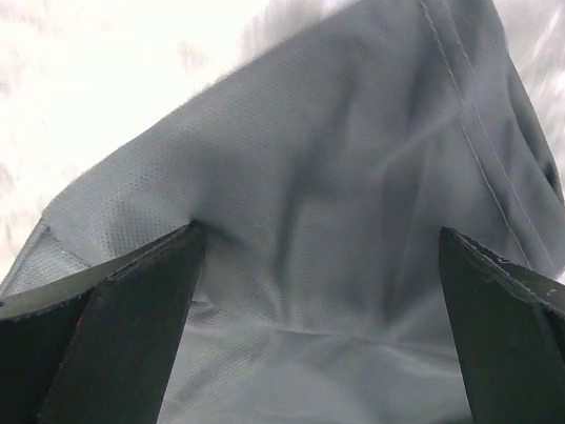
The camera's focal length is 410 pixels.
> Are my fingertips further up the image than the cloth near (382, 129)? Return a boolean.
False
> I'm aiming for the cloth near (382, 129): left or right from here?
right
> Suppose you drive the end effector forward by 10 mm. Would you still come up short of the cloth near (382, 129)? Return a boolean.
True
